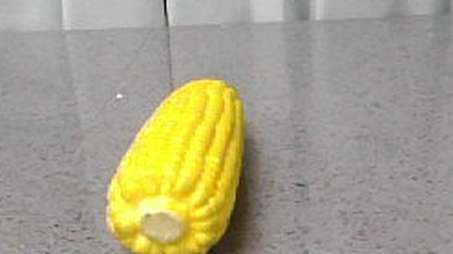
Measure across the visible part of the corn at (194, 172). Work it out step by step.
Physical size: about 4.9 cm
Endpoints: (122, 158), (237, 181)
Size in pixels = sqrt((237 - 122)^2 + (181 - 158)^2) = 117 px
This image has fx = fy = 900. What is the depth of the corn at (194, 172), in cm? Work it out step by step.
Depth = focal length * physical size / size in pixels = 900 * 4.9 / 117 = 37.7 cm
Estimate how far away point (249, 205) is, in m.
0.422
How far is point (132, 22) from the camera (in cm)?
79.0
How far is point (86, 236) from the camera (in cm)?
40.2
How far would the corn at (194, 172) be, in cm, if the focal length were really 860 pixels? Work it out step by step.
Depth = focal length * physical size / size in pixels = 860 * 4.9 / 117 = 36.0 cm
